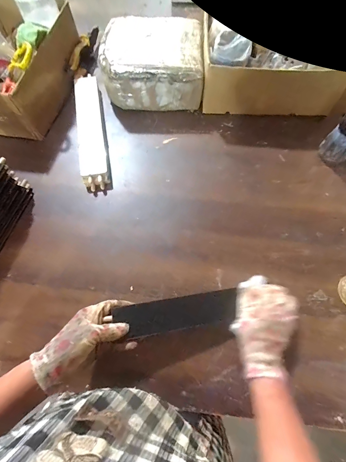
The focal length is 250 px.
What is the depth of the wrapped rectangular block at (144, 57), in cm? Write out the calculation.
Edge pixels: (97, 63), (202, 63)
Real span ≈ 25.5 cm
Span in pixels = 202 - 97 = 105 px
Distance from the camera = focal length * real span / span in pixels = 250 * 25.5 / 105 = 60.7 cm
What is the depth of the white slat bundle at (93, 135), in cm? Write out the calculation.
Edge pixels: (84, 76), (96, 193)
Real span ≈ 27.2 cm
Span in pixels = sqrt((96 - 84)^2 + (193 - 76)^2) = 118 px
Distance from the camera = focal length * real span / span in pixels = 250 * 27.2 / 118 = 57.6 cm
